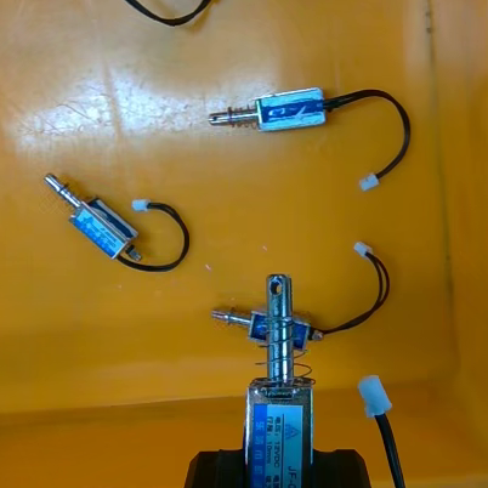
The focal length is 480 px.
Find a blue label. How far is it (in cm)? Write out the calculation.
Pixel: (276, 440)
Opposite edges: (250, 471), (301, 472)
Apparent size = √((301 - 250)² + (472 - 471)²) = 51 px
Physical size ≈ 1.0 cm
Depth = focal length × physical size / apparent size = 480 × 1.0 / 51 = 9.4 cm
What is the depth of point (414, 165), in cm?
22.6
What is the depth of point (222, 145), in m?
0.23
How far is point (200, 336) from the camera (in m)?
0.26
